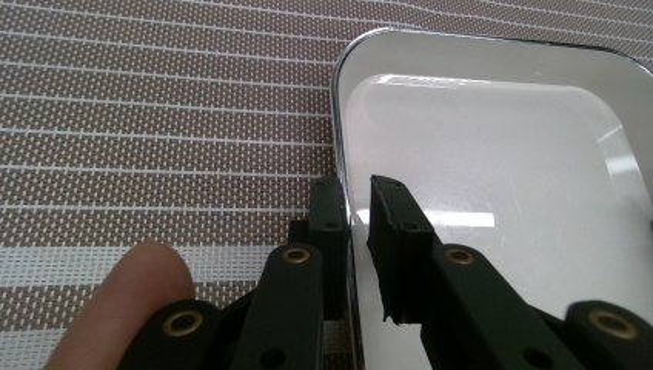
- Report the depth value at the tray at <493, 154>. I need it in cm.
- 12.8 cm
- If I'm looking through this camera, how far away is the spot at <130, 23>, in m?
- 0.128 m
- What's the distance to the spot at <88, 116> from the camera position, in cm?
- 11.3 cm
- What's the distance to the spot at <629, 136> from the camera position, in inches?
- 5.9 in
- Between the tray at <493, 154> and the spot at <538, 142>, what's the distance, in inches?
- 1.0 in
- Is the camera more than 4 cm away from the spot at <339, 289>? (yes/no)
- Yes
